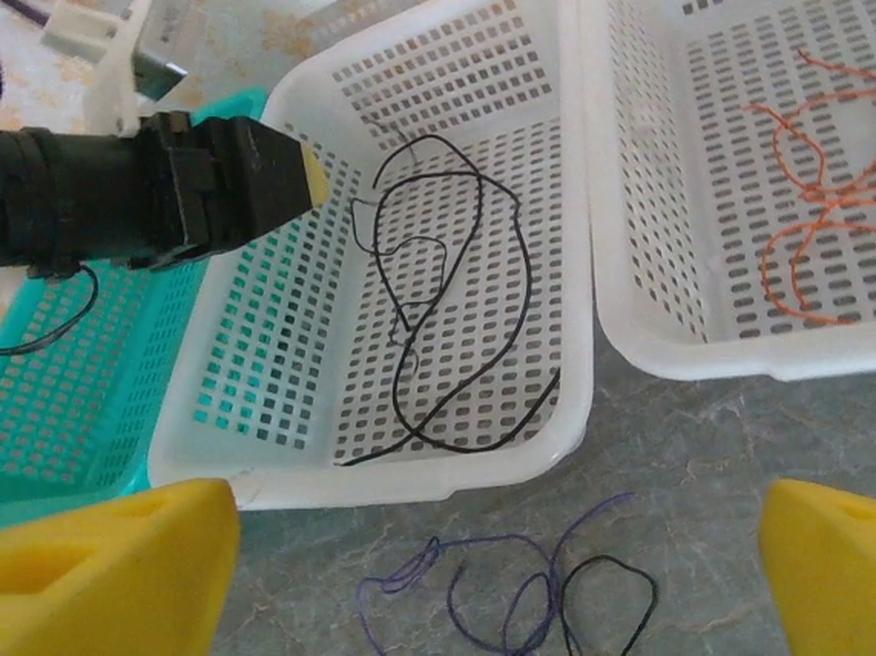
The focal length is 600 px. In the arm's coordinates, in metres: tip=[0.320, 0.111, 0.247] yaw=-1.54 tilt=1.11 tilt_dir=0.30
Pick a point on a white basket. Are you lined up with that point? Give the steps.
White basket: at (278, 396)
Spot straight below the gripper: (744, 619)
Gap right in the picture ≈ -0.262 m
Gap up in the picture ≈ 0.137 m
Picture right, in the arm's axes = (cos(yaw), sin(yaw)) = (cos(-1.54), sin(-1.54)) = (0.031, -1.000)
Picture up, in the arm's axes = (-sin(yaw), cos(yaw)) = (1.000, 0.031)
Move = gap right * picture right + gap up * picture up = -0.262 * (0.031, -1.000) + 0.137 * (1.000, 0.031) = (0.129, 0.266) m
New position = tip + move = (0.320, 0.111) + (0.129, 0.266) = (0.449, 0.377) m
Length of the move = sqrt(0.129^2 + 0.266^2) = 0.296 m
Lined up (within 0.02 m)? 0.296 >= 0.02, so no
